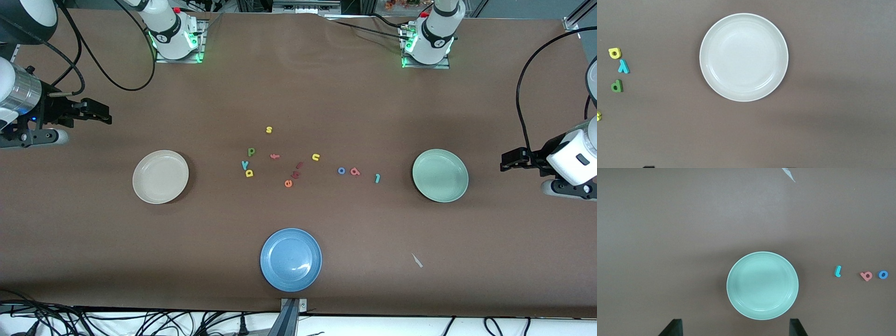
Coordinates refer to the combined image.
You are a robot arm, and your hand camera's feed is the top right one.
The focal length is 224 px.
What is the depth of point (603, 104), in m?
0.581
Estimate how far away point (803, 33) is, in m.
0.502
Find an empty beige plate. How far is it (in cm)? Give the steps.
Location: (743, 56)
Endpoints: (699, 58), (789, 58)
Size in the image = 789 − 699 = 90 px
True size ≈ 20.0 cm
Depth = focal length × true size ÷ size in the image = 224 × 20.0 ÷ 90 = 49.8 cm
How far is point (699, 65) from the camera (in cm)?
53.4
